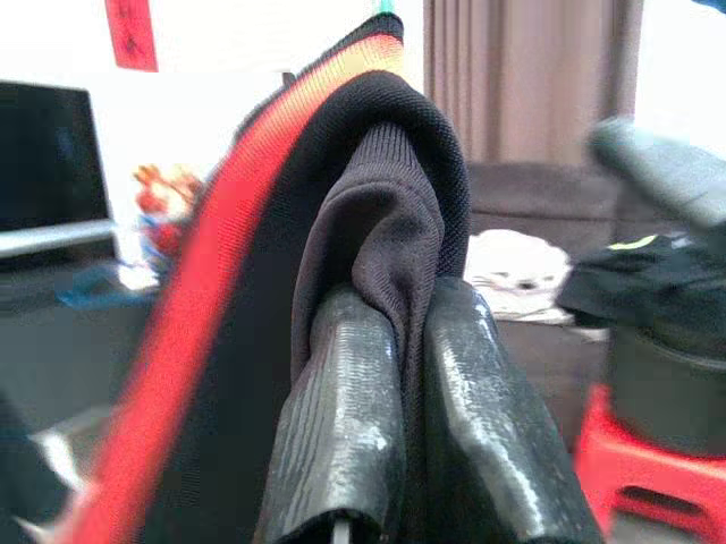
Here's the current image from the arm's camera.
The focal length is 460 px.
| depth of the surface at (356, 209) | 7.8cm |
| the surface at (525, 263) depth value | 138.2cm |
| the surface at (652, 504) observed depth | 101.1cm |
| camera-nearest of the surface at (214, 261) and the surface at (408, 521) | The surface at (408, 521) |
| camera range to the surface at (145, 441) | 9.4cm |
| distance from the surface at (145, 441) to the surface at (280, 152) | 6.5cm |
